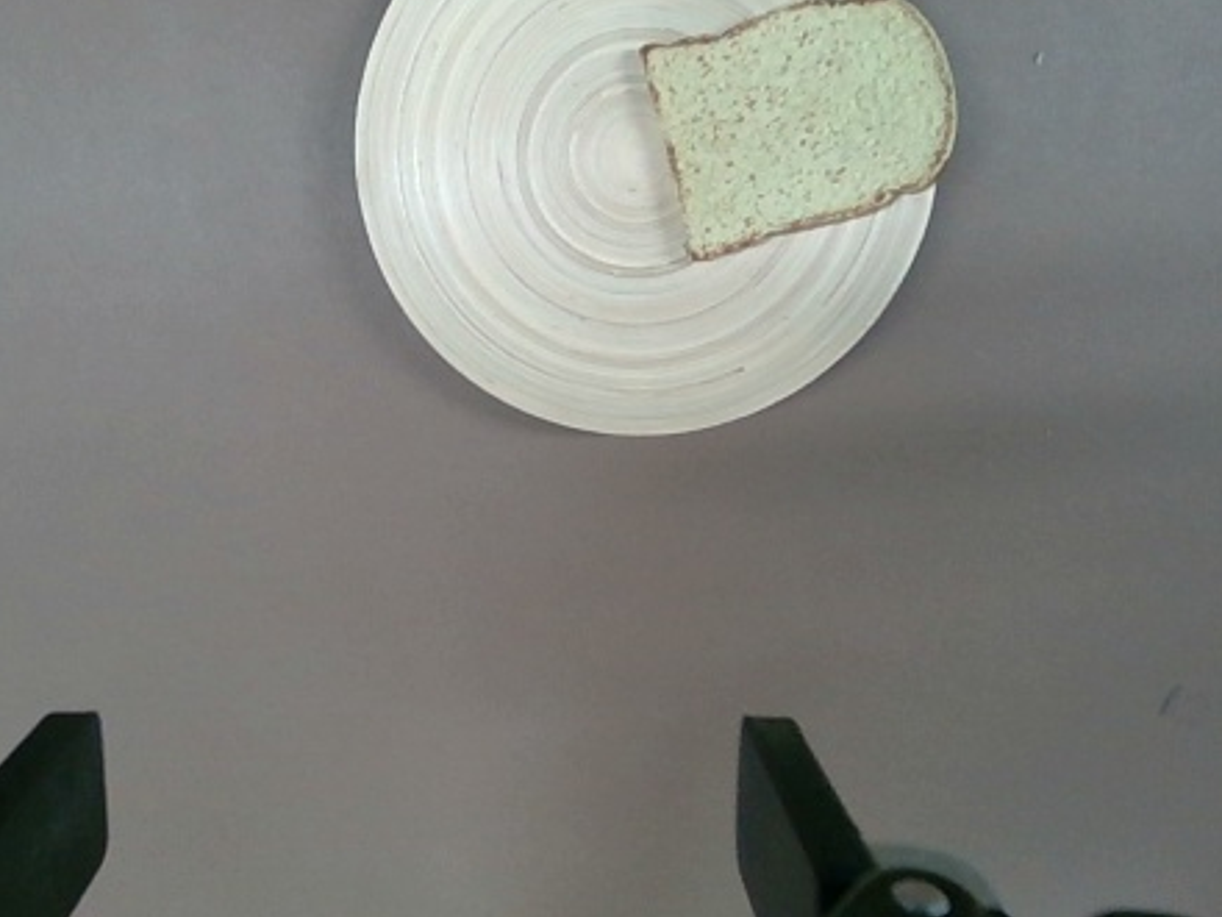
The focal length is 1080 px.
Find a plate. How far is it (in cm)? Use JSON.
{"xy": [515, 179], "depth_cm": 59.2}
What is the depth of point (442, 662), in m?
0.65
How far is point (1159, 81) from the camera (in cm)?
57.8
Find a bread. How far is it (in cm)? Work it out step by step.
Pixel: (804, 118)
Edge pixels: (671, 154), (952, 75)
Apparent size = √((952 − 671)² + (154 − 75)²) = 292 px
Physical size ≈ 14.1 cm
Distance from the camera = focal length × physical size ÷ apparent size = 1080 × 14.1 ÷ 292 = 52.2 cm
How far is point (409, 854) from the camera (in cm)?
66.5
